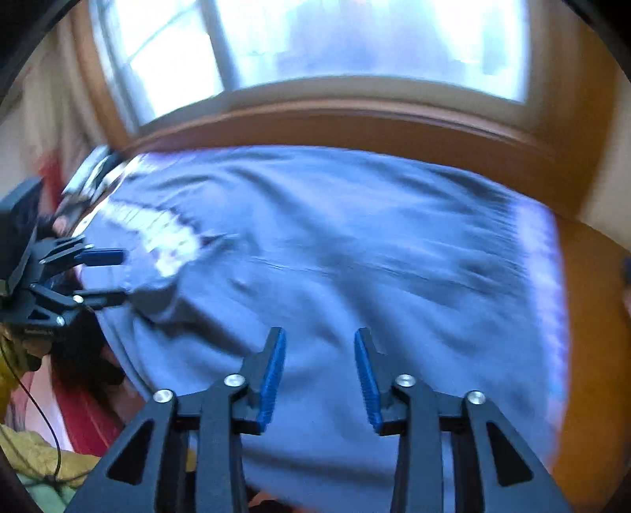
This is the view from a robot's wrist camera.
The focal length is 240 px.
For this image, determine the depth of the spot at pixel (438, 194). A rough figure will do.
roughly 27 cm
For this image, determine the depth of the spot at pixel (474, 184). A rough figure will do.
roughly 26 cm
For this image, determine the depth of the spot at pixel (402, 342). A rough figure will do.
roughly 17 cm
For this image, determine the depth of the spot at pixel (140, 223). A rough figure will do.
roughly 36 cm
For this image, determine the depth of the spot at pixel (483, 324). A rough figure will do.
roughly 16 cm
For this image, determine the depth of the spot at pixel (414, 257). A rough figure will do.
roughly 22 cm
